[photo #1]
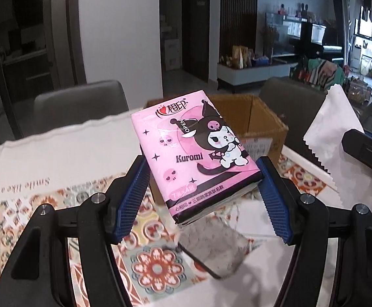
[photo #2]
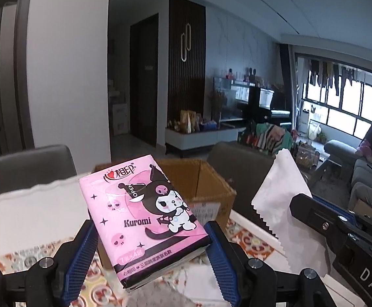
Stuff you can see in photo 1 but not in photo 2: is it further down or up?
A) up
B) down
B)

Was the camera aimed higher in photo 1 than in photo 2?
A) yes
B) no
B)

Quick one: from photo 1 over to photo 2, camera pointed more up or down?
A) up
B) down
A)

